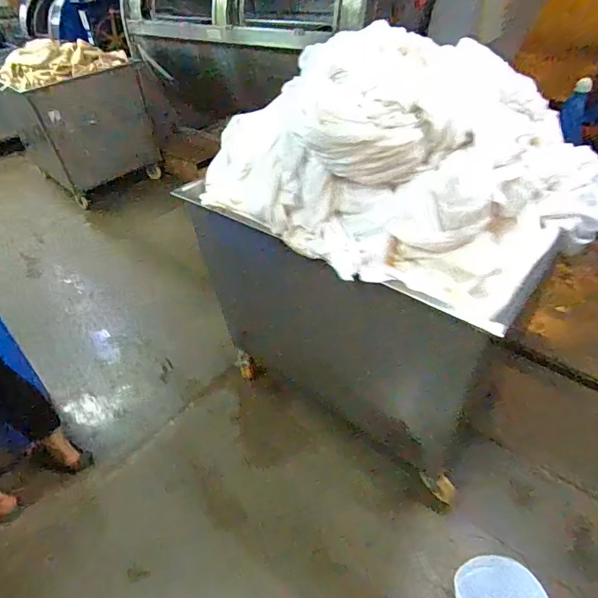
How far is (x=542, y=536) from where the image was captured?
1.20 metres

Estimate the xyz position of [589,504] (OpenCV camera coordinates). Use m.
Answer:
(0.786, 0.556, 1.151)

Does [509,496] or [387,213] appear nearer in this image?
[387,213]

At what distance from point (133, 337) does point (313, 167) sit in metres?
1.49

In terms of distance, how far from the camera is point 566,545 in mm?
1164

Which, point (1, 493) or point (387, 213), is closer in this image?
point (387, 213)

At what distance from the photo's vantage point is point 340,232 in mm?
964

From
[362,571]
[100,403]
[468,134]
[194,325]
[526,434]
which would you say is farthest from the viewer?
[194,325]

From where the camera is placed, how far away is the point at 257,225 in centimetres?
112.2

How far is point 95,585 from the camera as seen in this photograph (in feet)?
4.05

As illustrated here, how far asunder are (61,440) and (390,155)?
4.920 feet

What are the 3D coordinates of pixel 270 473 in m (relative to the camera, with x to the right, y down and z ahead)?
(-0.096, 0.578, 1.399)

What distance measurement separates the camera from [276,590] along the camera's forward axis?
47.66 inches

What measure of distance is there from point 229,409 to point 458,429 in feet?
2.63

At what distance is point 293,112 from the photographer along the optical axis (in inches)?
41.62

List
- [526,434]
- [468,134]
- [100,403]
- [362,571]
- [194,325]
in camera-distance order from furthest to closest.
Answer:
[194,325] > [100,403] > [526,434] > [362,571] > [468,134]

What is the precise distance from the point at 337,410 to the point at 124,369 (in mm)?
1056

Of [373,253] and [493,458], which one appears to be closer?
[373,253]

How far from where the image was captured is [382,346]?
1346 mm

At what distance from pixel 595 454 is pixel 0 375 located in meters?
1.93

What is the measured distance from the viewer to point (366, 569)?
118.9 cm

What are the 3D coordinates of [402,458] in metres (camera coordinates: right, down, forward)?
(0.326, 0.501, 1.330)

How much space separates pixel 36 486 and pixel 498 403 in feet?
5.40
